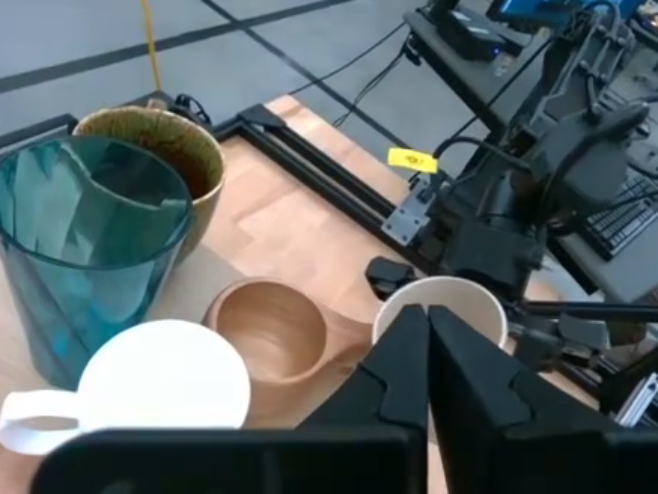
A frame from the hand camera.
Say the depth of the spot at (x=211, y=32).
2.80 meters

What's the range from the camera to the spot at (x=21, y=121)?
1.89 meters

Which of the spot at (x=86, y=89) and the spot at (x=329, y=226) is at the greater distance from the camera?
the spot at (x=86, y=89)

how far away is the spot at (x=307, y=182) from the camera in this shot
0.81 meters

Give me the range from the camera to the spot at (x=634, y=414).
0.68 meters

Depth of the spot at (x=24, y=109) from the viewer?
1.93 meters

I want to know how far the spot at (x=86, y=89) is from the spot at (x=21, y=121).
0.33 meters

